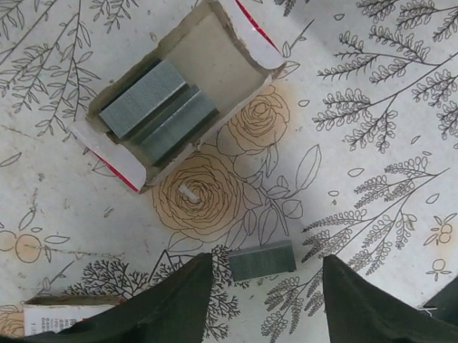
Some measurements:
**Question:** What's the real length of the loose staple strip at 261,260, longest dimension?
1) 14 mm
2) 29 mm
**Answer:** 2

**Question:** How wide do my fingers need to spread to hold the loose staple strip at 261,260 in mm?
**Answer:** 13 mm.

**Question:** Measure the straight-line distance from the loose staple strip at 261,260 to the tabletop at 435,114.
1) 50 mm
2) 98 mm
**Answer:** 2

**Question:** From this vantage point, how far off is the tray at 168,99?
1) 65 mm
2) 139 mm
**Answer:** 2

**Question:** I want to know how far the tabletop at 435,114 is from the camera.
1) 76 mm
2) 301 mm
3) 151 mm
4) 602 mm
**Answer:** 3

